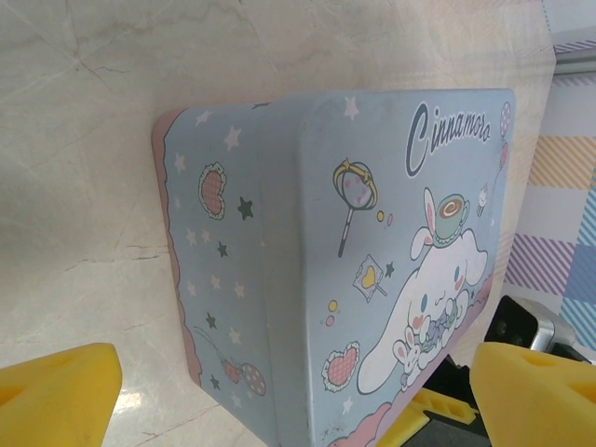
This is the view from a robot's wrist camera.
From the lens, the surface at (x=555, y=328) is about 20.2 cm away.
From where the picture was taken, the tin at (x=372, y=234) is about 11.0 cm away.
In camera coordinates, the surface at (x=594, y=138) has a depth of 59.1 cm.
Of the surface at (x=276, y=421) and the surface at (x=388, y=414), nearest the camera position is the surface at (x=276, y=421).
